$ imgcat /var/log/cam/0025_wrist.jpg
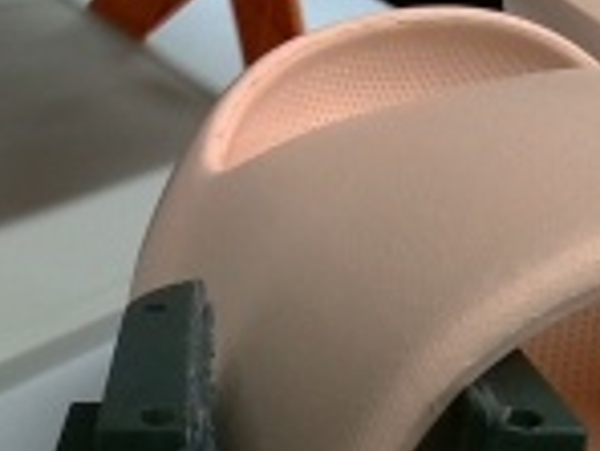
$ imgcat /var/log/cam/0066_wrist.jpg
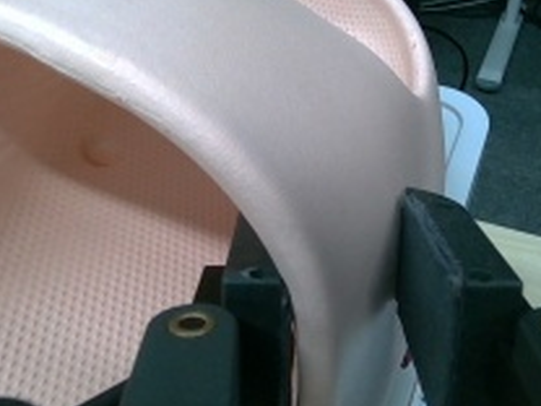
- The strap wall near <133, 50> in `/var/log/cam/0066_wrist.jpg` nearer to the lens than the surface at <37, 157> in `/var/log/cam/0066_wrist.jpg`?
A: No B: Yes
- B
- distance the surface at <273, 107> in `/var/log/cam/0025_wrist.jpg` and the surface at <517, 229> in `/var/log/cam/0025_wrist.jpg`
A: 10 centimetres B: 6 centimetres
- A
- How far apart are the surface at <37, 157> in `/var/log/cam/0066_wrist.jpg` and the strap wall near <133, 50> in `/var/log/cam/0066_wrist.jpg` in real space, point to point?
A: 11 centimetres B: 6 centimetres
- A
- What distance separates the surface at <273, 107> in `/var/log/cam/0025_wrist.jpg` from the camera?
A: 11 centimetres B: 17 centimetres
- B
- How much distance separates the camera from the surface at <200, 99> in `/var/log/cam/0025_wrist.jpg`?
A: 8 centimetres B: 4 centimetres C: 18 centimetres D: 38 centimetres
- D
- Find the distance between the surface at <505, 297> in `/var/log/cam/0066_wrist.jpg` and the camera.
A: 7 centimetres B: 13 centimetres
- A
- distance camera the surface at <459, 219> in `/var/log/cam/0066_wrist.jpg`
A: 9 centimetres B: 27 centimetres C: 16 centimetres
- A
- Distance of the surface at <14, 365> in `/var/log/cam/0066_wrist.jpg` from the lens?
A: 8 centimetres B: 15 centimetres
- B
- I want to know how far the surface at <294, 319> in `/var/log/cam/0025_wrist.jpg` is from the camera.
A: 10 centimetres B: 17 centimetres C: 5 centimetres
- A
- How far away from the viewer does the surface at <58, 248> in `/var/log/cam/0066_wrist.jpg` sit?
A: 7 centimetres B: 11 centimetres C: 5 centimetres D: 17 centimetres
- D
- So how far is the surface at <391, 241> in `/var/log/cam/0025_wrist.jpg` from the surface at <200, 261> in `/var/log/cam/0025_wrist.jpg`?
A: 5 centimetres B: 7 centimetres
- A
